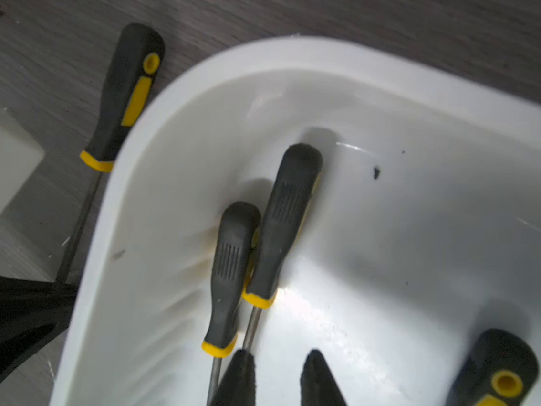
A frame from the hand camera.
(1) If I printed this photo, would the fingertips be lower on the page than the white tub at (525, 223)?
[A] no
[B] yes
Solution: B
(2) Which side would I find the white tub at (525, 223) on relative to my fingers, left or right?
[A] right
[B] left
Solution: A
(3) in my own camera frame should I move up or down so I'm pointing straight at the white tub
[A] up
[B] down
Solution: A
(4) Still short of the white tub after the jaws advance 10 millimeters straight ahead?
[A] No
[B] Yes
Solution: B
